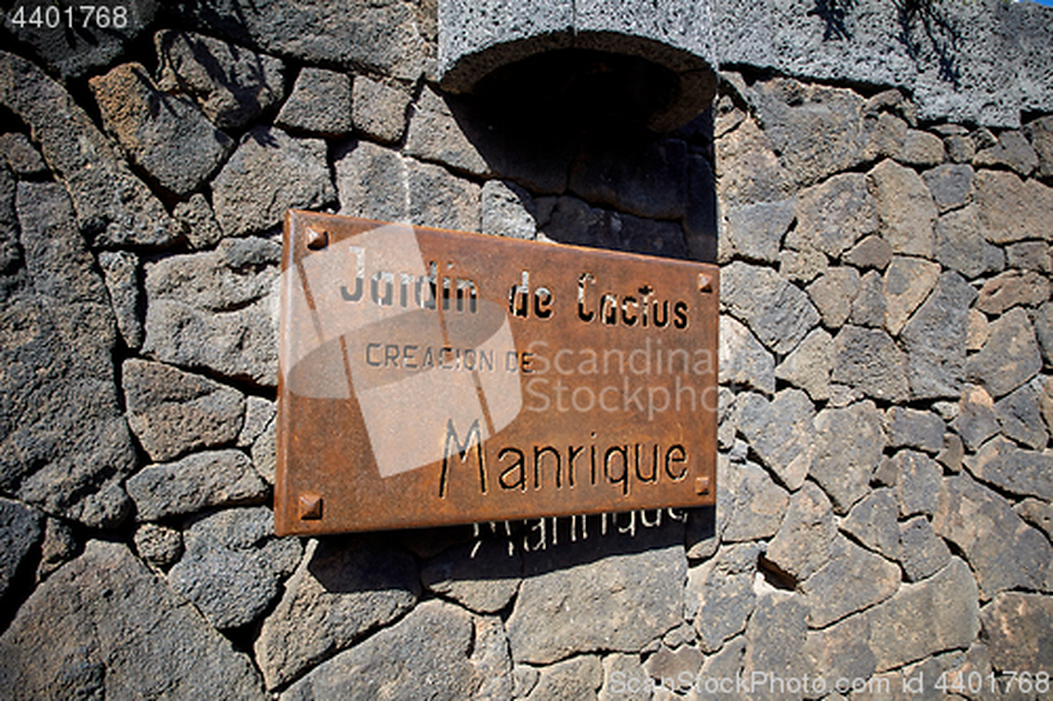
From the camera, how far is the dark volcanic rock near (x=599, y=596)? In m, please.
1.432 meters.
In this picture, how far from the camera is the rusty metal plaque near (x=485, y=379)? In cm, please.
127.2 centimeters.
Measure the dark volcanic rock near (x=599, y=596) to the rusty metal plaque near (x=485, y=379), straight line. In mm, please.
522 millimeters.
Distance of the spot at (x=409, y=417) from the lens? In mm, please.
1217 millimeters.
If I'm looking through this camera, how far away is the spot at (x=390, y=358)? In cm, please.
120.8 centimeters.
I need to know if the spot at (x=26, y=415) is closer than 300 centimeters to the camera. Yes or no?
Yes.
